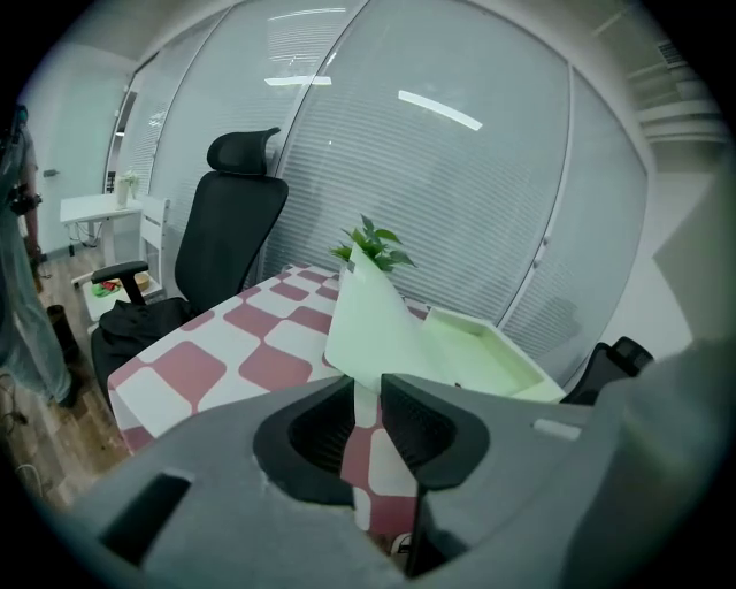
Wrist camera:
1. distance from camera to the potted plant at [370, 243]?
0.408 metres.
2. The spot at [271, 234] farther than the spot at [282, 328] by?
0.350 metres.
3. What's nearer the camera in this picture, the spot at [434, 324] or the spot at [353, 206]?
The spot at [434, 324].
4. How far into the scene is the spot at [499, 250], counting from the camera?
0.583 metres.
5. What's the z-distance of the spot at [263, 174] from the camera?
0.418 metres.
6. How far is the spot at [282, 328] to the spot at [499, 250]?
0.766 metres.
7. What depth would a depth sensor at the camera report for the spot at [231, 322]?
0.235 metres.
